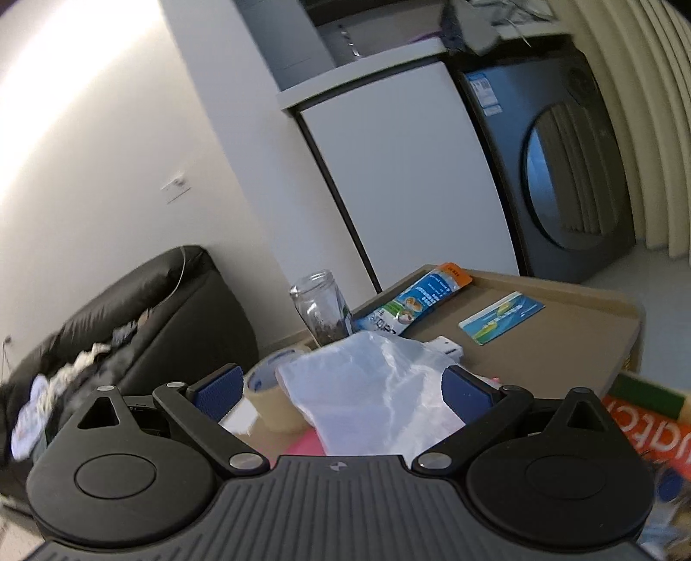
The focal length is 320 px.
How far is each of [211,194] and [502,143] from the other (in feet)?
4.173

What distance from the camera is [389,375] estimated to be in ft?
0.913

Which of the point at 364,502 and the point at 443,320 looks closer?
the point at 364,502

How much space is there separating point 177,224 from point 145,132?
0.540 m

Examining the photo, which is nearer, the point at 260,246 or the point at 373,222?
the point at 373,222

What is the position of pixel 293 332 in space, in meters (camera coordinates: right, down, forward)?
(-0.246, 0.224, 1.654)

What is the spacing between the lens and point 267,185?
0.973m

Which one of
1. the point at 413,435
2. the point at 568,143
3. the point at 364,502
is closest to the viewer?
the point at 364,502

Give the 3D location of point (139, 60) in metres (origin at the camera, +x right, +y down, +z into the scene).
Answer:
(-1.078, -1.227, 1.139)

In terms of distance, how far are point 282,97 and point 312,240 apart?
1.528ft

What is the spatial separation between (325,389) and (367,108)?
2.627 feet

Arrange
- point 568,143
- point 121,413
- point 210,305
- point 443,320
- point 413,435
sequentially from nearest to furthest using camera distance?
point 121,413, point 413,435, point 443,320, point 568,143, point 210,305

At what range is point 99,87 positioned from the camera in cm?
115.9

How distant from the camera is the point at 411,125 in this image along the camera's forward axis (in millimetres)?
812

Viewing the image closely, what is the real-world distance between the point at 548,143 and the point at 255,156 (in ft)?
3.046

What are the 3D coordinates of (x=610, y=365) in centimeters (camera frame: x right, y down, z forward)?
(22.0, 6.2, 18.8)

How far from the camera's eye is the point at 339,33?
1.118 m

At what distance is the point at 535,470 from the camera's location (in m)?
0.050

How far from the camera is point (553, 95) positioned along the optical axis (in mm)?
716

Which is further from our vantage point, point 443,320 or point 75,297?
point 75,297

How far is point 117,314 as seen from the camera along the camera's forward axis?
4.102 feet

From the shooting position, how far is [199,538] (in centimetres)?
3.9

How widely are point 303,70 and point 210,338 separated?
3.495 ft
